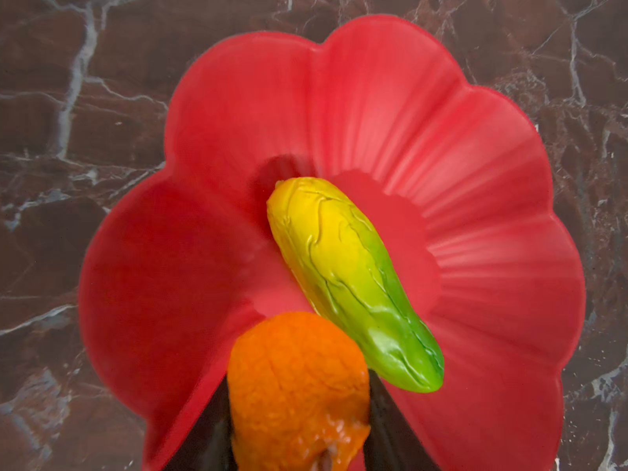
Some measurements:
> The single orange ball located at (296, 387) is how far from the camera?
0.071 meters
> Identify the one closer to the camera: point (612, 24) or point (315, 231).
Point (315, 231)
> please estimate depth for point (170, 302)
0.114 meters
